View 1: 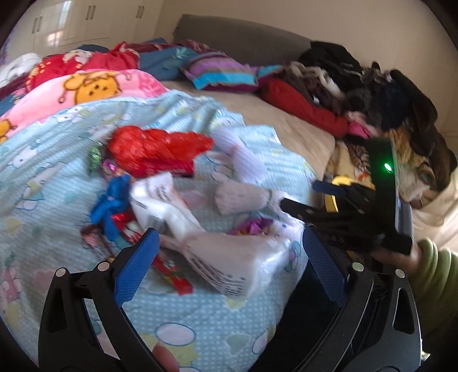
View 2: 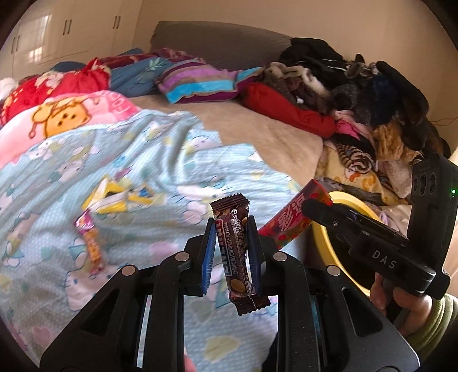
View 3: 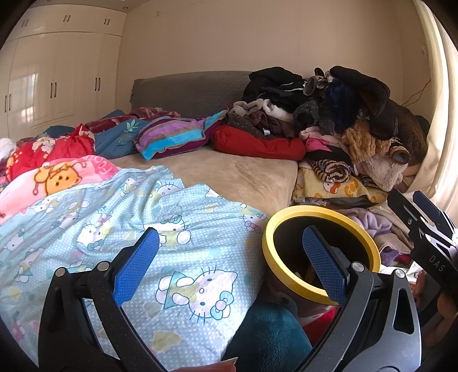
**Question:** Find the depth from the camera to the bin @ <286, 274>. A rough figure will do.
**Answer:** About 229 millimetres.

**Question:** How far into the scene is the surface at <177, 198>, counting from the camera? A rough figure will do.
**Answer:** About 429 millimetres.

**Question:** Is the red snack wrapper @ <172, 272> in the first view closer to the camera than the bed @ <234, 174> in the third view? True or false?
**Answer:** True.

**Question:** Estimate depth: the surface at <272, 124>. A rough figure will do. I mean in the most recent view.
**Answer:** About 981 millimetres.

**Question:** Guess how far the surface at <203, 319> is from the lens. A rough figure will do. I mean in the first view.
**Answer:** About 130 millimetres.

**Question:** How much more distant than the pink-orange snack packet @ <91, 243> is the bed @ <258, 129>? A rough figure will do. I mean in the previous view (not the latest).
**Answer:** About 463 millimetres.

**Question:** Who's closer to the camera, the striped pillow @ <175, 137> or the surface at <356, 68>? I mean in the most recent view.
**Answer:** The striped pillow @ <175, 137>.

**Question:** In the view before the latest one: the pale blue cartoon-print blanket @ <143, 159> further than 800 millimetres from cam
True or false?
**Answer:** False.

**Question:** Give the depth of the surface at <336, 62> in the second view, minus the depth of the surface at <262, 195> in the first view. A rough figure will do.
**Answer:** 484 millimetres.

